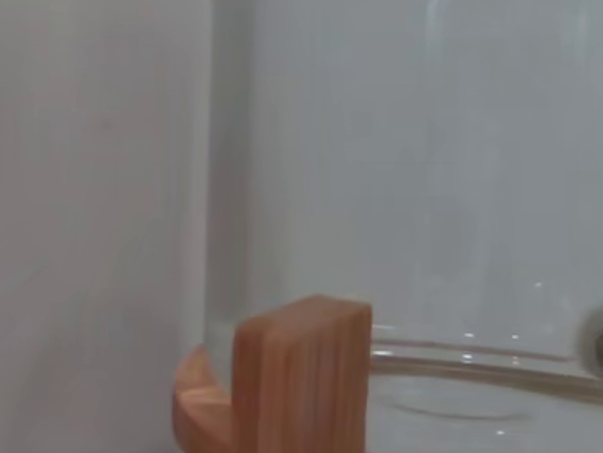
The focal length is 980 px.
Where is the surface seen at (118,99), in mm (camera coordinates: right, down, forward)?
(-76, -53, 412)

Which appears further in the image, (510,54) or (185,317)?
(185,317)

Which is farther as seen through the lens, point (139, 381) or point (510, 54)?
point (139, 381)

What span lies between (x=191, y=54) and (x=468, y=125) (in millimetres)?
241

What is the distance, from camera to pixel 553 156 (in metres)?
0.217

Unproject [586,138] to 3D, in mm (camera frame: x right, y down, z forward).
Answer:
(60, -18, 216)

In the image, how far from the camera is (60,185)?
0.398m

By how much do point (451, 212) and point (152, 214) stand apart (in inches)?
9.39

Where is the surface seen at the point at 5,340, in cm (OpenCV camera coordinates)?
(-12.0, 4.6, 39.3)

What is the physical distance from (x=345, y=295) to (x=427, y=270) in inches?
0.83

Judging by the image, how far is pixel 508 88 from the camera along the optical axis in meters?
0.216

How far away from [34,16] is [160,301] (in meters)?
0.144

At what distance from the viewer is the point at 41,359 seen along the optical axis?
1.340 feet

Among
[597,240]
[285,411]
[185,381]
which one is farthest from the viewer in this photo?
[185,381]

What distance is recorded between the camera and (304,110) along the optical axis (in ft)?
0.774

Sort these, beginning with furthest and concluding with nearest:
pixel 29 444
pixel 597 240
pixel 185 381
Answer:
pixel 29 444 > pixel 185 381 > pixel 597 240

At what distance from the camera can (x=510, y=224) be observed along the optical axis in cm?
22.1

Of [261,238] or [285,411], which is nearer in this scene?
[285,411]

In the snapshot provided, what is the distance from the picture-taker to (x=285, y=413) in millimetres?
187

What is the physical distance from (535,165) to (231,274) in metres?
0.085

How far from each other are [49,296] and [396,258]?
218mm

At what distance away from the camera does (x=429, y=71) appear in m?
0.220

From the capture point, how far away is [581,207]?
219 mm
